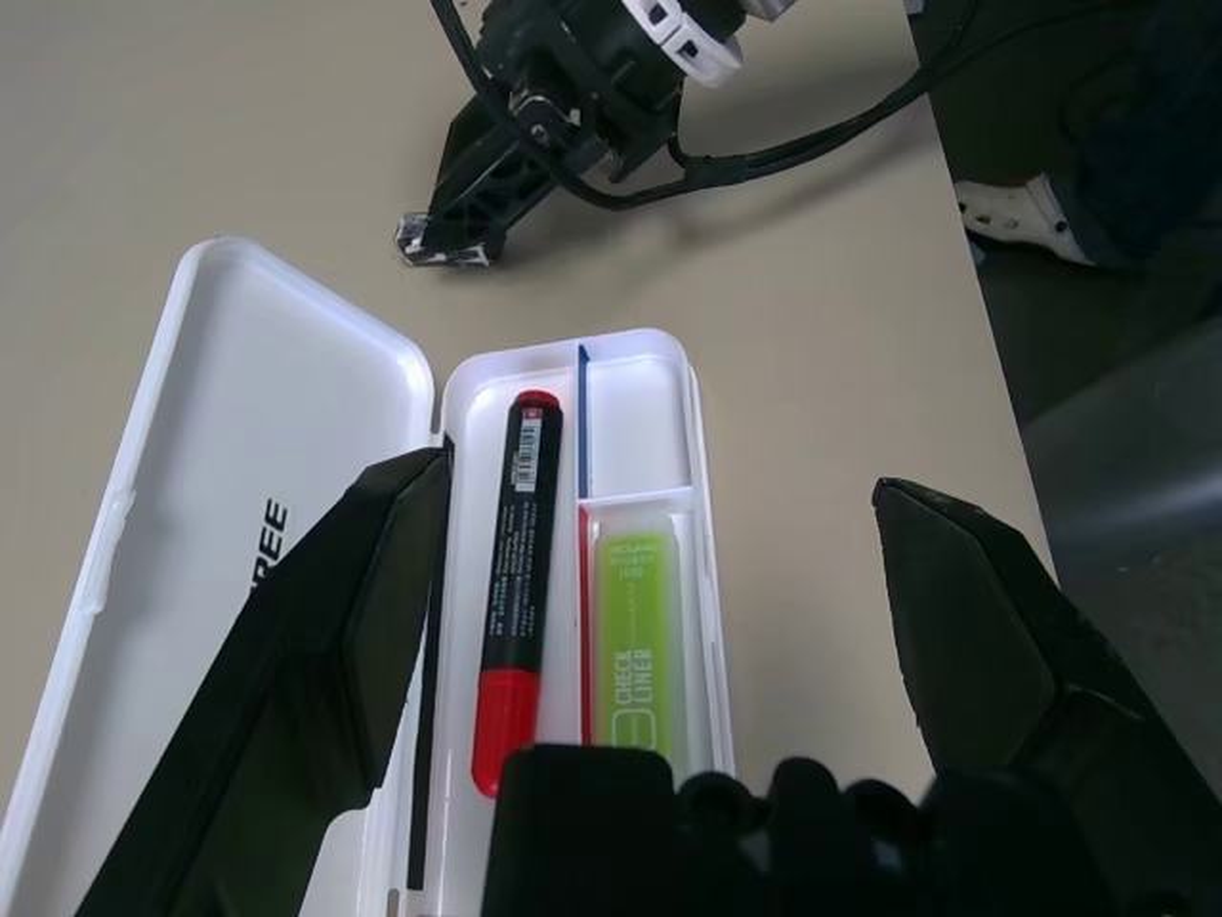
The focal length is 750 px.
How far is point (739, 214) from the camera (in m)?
0.284
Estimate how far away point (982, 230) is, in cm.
124.9
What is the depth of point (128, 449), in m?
0.172
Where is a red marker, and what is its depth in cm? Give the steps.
Location: (506, 574)
Opposite edges: (490, 592), (547, 598)
Span in pixels = sqrt((547 - 490)^2 + (598 - 592)^2) = 57 px
Physical span ≈ 1.6 cm
Depth = focal length * physical span / span in pixels = 750 * 1.6 / 57 = 21.1 cm
